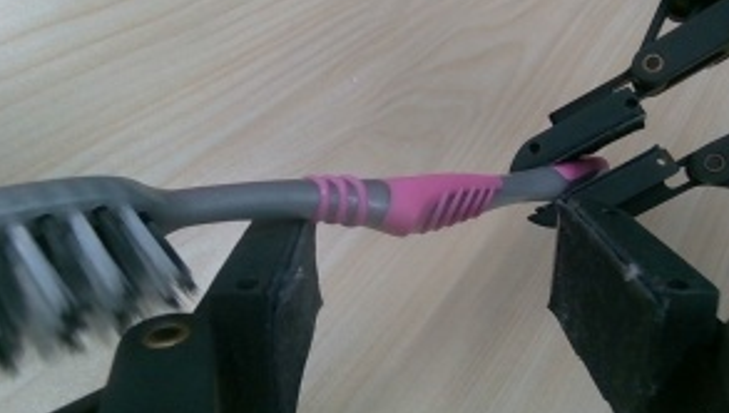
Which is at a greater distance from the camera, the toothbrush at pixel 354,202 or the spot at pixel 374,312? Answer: the spot at pixel 374,312
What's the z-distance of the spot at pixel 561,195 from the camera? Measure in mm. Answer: 145 millimeters
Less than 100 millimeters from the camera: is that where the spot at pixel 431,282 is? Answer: no
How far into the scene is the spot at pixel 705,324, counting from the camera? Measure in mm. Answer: 68 millimeters
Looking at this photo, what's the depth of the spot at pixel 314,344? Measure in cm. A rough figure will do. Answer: 19 centimeters
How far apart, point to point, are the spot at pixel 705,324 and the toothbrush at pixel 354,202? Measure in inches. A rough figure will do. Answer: 2 inches
